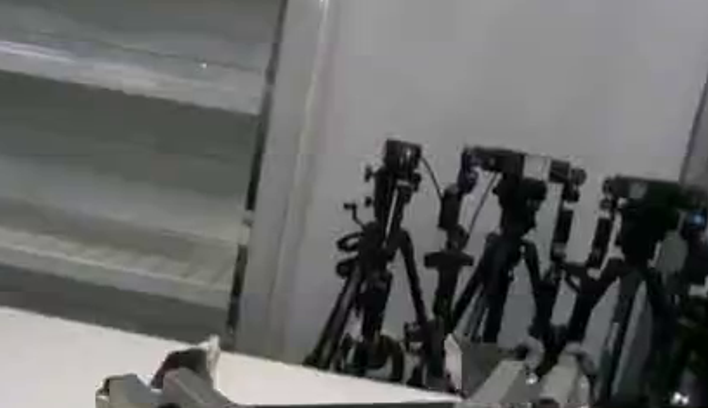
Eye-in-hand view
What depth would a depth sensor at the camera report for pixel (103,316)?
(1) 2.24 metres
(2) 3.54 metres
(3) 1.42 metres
3

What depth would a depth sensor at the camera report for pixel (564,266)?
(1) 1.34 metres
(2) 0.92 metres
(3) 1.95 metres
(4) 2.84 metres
1

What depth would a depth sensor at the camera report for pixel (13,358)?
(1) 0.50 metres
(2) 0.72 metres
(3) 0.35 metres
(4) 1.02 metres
1

